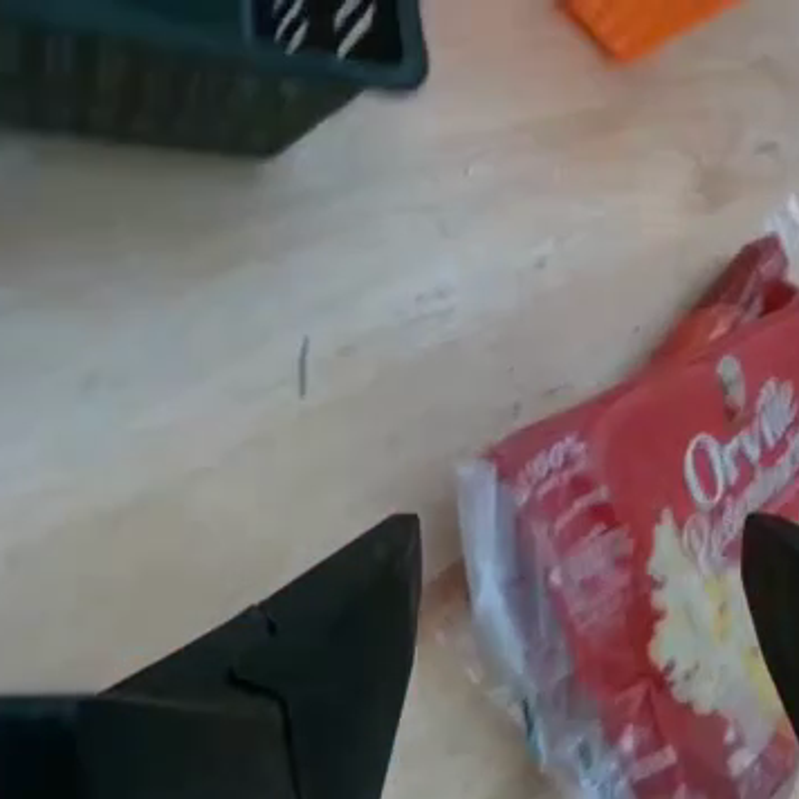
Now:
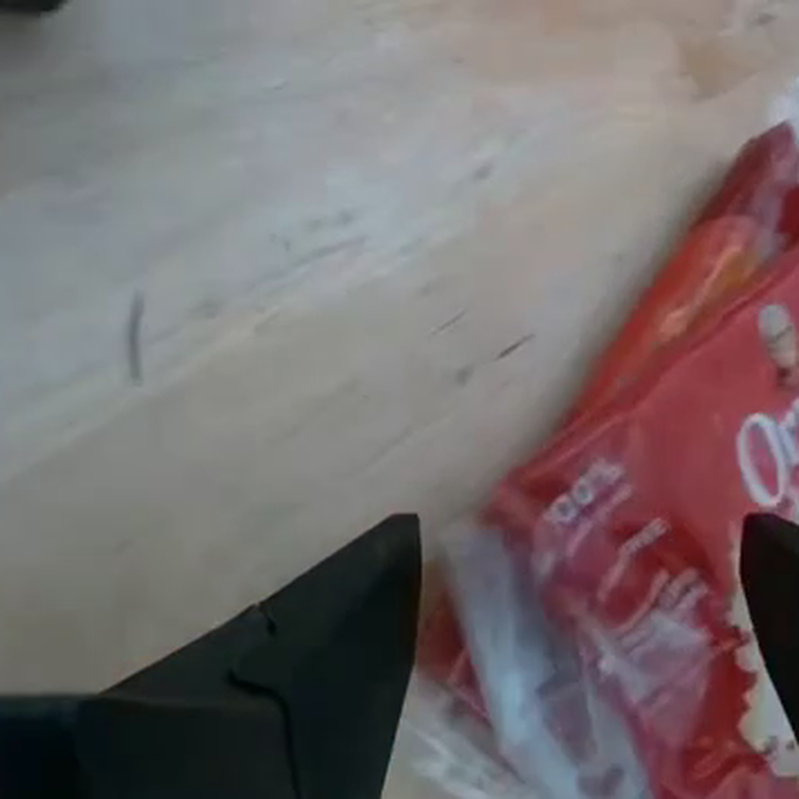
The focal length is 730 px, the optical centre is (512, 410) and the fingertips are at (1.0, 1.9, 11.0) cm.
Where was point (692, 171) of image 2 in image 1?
[698, 267]
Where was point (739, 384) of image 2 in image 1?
[692, 411]
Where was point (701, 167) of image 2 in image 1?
[705, 264]
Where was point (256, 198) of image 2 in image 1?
[385, 279]
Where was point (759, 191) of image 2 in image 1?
[748, 286]
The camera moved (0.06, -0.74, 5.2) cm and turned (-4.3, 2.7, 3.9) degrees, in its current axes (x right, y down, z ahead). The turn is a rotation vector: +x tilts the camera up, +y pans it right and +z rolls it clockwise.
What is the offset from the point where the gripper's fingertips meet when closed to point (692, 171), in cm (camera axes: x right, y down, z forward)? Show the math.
In image 1: (698, 267)
Lens distortion: small
Corrected for the turn = (698, 267) rotated by (4.3, -2.7, -3.9) degrees = (653, 200)
Disparity in x = 653 - 692 = -39 px
Pixels from centre = 653 - 512 = 141 px
Depth = (focal length · move right - pixels from centre · move ahead) / disparity = (730 · 0.06 - 141 · 5.2) / (-39) = (43.8 - 733.2) / (-39) = -689.4 / (-39) = 17.7 cm
Right of the camera = (x - centre x) · depth / focal length = (692 - 512) · 17.7 / 730 = 4.4 cm
Down from the camera = (y - centre y) · depth / focal length = (171 - 410) · 17.7 / 730 = -5.8 cm
Offset = (right, down, depth) - fingertips = (4.4, -5.8, 17.7) - (1.0, 1.9, 11.0) = (3.4, -7.7, 6.7) cm
Between the fingers? no
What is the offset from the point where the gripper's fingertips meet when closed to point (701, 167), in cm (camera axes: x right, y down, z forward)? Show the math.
In image 1: (705, 264)
Lens distortion: small
Corrected for the turn = (705, 264) rotated by (4.3, -2.7, -3.9) degrees = (660, 196)
Disparity in x = 660 - 701 = -41 px
Pixels from centre = 660 - 512 = 148 px
Depth = (focal length · move right - pixels from centre · move ahead) / disparity = (730 · 0.06 - 148 · 5.2) / (-41) = (43.8 - 769.6) / (-41) = -725.8 / (-41) = 17.7 cm
Right of the camera = (x - centre x) · depth / focal length = (701 - 512) · 17.7 / 730 = 4.6 cm
Down from the camera = (y - centre y) · depth / focal length = (167 - 410) · 17.7 / 730 = -5.9 cm
Offset = (right, down, depth) - fingertips = (4.6, -5.9, 17.7) - (1.0, 1.9, 11.0) = (3.6, -7.8, 6.7) cm
Between the fingers? no
